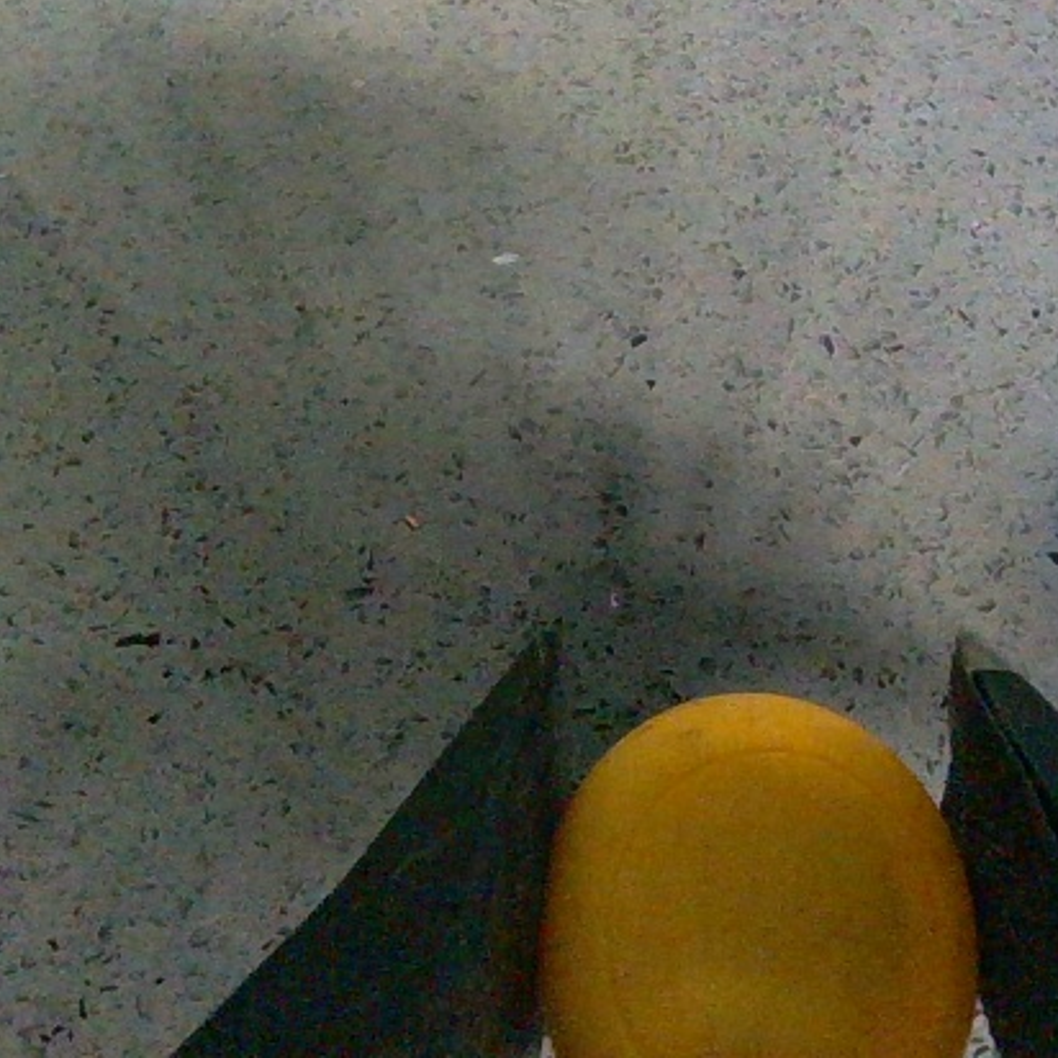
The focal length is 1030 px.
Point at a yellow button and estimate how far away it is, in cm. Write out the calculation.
Location: (761, 889)
Opposite edges: (550, 875), (961, 875)
Apparent span = 961 - 550 = 411 px
Physical span: about 3.3 cm
Depth = focal length * physical span / apparent span = 1030 * 3.3 / 411 = 8.3 cm
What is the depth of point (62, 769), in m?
0.157
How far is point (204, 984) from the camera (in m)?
0.144
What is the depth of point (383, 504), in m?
0.176
